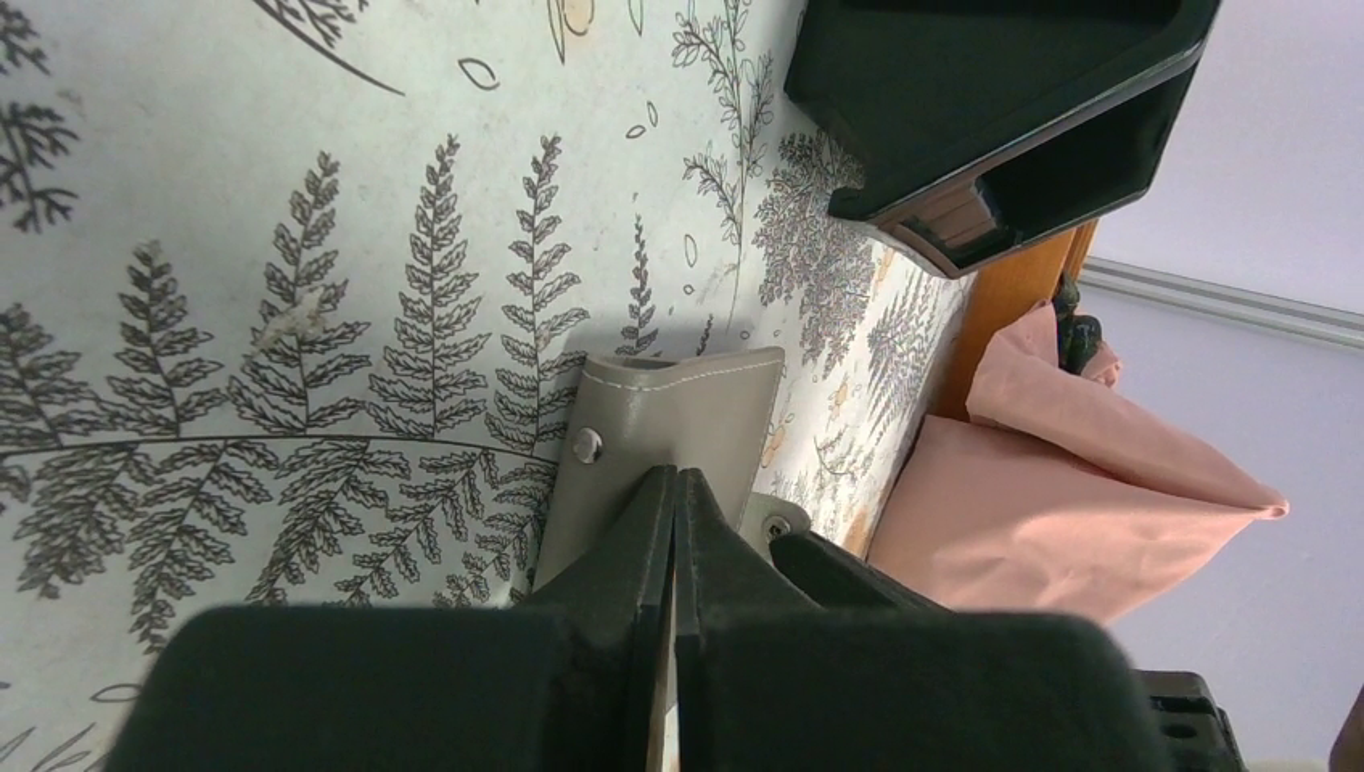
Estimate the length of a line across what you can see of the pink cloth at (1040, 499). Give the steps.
Physical size ~ 16.2 cm
Endpoints: (947, 420), (1154, 595)
Size in the image = sqrt((1154 - 947)**2 + (595 - 420)**2) = 271 px
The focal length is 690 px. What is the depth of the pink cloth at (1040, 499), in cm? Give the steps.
Distance from the camera = focal length * physical size / size in the image = 690 * 16.2 / 271 = 41.2 cm
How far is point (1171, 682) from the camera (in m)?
0.187
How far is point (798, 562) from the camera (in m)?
0.214
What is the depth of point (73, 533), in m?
0.071
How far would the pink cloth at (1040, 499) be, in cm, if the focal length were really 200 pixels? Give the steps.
Distance from the camera = focal length * physical size / size in the image = 200 * 16.2 / 271 = 12.0 cm
